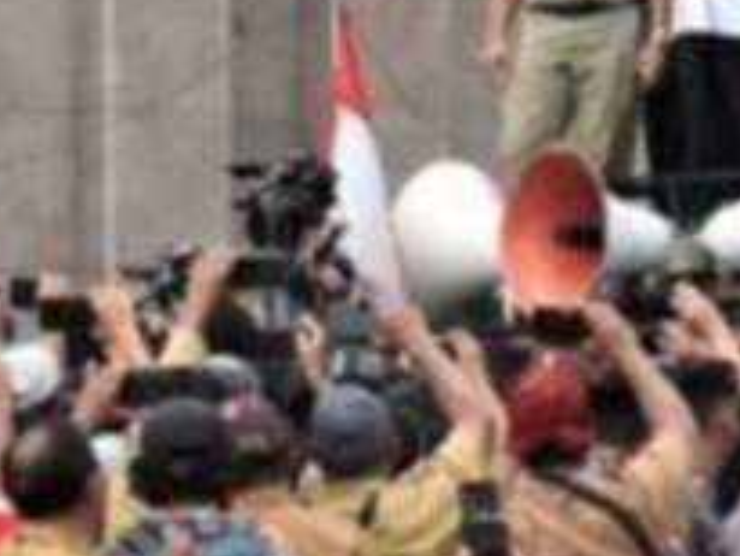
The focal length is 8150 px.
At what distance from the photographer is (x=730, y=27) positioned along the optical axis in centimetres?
2326

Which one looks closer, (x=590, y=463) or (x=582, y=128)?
(x=590, y=463)

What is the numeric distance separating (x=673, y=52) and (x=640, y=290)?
6.63 ft

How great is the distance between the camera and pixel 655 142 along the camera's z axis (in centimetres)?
2395

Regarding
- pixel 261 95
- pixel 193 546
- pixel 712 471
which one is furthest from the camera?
pixel 261 95

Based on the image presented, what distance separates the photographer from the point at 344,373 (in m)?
18.8

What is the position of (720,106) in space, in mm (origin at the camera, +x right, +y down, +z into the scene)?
(1005, -492, 23416)

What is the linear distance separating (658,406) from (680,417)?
57 mm

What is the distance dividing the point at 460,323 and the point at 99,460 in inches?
259

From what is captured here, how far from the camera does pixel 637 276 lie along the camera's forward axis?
2175 centimetres

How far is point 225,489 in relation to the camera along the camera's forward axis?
15.1 m

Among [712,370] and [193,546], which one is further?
[712,370]

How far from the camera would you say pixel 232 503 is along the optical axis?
605 inches

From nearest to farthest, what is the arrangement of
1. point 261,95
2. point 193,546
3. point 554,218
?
point 193,546, point 554,218, point 261,95

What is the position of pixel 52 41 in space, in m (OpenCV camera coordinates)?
(-1.16, -0.86, 29.70)

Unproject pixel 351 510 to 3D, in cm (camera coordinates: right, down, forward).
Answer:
(-4, 46, 1628)

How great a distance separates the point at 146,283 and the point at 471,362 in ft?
30.5

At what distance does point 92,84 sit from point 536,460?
1367 centimetres

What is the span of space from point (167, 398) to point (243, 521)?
41 cm

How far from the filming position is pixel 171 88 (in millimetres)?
29767

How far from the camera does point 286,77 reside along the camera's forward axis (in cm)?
3046

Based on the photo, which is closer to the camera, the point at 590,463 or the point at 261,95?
the point at 590,463

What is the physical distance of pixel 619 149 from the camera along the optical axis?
23883 millimetres
